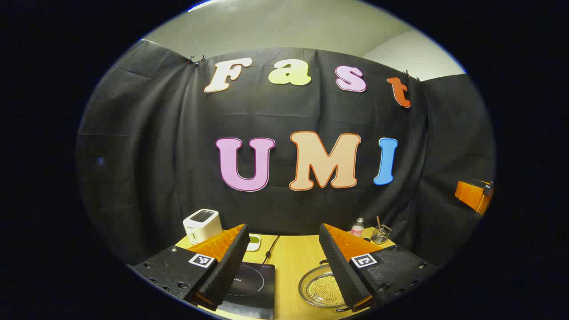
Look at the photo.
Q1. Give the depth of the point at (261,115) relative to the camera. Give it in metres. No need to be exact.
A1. 0.64m.

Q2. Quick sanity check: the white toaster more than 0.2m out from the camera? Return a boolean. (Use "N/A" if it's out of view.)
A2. True

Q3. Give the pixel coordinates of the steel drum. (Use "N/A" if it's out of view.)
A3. N/A

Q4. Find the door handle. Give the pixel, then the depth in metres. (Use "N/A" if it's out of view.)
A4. N/A

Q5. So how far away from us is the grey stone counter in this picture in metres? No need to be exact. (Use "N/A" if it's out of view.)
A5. N/A

